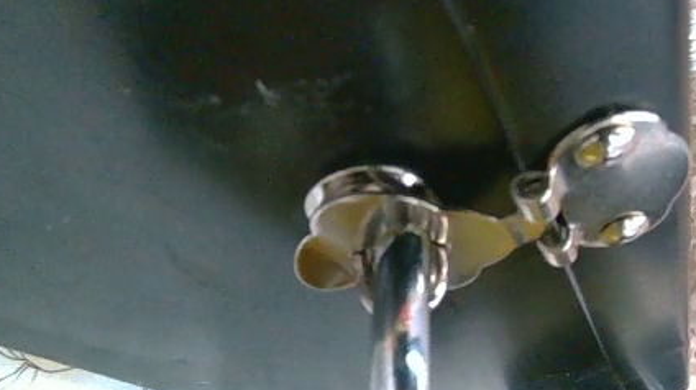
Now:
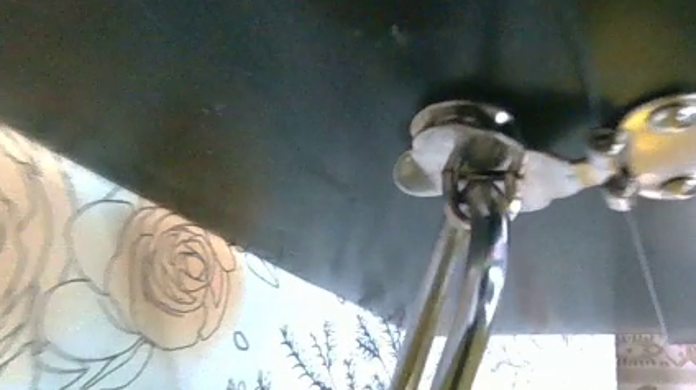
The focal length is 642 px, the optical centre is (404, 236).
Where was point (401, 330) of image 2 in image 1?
hidden
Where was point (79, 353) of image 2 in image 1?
out of view
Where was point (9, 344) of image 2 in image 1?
out of view
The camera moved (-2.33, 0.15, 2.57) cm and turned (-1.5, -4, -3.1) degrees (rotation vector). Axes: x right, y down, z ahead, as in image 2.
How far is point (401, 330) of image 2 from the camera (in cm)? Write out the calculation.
Match in image 1: hidden, so can't triangulate
Depth ≈ 18.4 cm
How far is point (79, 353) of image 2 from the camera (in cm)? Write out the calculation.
Match in image 1: out of view, so can't triangulate
Depth ≈ 8.9 cm
